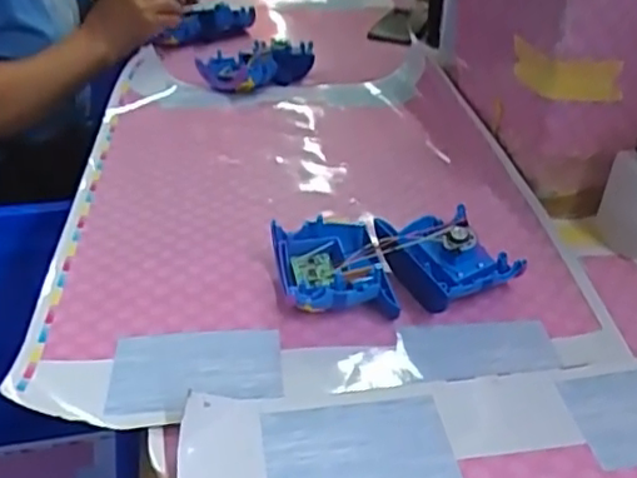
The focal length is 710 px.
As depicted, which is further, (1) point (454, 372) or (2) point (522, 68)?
(2) point (522, 68)

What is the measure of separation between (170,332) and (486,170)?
348 millimetres

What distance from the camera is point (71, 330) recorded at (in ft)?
1.615

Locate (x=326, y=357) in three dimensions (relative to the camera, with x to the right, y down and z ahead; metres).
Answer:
(0.005, 0.080, 0.483)

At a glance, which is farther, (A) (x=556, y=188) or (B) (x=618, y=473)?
(A) (x=556, y=188)

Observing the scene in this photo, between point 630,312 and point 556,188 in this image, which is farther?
point 556,188

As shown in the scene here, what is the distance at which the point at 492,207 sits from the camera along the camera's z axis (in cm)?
65.0

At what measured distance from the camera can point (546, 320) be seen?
0.517m

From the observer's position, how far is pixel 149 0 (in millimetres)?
949

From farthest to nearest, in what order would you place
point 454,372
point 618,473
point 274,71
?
point 274,71 > point 454,372 > point 618,473

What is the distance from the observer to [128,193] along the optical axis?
646 millimetres

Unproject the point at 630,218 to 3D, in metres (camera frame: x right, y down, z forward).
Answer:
(0.259, -0.017, 0.582)

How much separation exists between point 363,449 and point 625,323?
23.4cm

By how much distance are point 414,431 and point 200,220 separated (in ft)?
0.905

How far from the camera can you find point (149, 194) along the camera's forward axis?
0.644m

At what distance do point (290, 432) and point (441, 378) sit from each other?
108mm

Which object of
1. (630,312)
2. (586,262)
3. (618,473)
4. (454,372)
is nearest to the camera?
(618,473)

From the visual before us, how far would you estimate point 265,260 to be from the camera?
559 mm

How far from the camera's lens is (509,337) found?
0.503m

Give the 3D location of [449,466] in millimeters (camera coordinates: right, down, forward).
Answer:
(76, 131, 408)

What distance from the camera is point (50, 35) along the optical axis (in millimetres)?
923

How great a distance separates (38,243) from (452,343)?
1.798ft

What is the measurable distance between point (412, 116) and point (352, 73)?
26.3cm
